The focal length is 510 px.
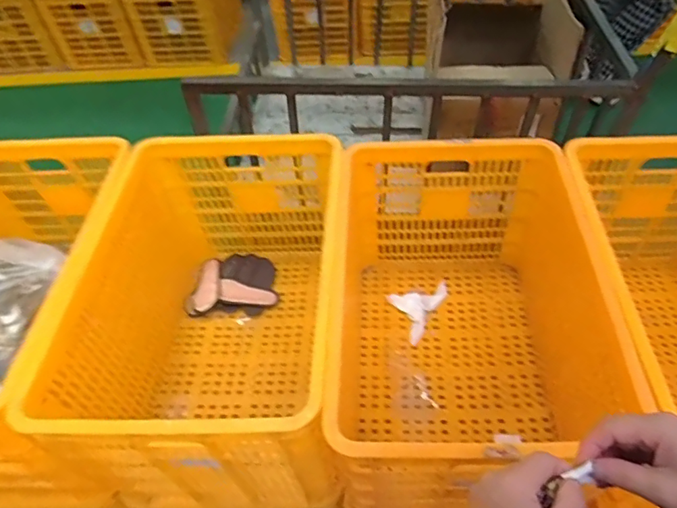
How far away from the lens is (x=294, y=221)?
121.5 centimetres

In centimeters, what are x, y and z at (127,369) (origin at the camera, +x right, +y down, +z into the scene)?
(-39.0, 21.4, 98.3)

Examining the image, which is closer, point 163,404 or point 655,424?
point 655,424

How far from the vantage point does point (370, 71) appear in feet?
6.775

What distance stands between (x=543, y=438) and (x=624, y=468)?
0.686 meters

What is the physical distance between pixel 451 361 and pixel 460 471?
0.438m

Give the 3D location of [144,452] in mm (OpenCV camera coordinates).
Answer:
(-275, 283, 750)

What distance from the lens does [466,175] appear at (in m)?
1.038

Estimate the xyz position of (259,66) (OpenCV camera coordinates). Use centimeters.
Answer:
(-31.6, -75.6, 210.0)

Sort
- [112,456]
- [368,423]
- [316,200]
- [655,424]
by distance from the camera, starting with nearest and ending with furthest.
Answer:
[655,424] < [112,456] < [368,423] < [316,200]

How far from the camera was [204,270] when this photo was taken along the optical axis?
4.152ft

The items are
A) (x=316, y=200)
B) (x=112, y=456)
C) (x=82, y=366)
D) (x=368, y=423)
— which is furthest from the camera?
(x=316, y=200)

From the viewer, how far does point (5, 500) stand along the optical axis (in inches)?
38.64

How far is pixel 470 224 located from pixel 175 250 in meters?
0.671

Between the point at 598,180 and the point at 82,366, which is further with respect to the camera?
the point at 598,180

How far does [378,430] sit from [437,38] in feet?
3.076

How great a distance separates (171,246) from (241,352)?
0.925 feet

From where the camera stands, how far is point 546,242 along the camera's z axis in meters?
1.155

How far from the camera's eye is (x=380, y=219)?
45.28 inches

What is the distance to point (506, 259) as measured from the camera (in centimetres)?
122.7

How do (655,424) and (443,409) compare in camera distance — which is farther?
(443,409)

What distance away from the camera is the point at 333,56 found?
2454mm

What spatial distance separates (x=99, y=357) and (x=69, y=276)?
0.156 meters
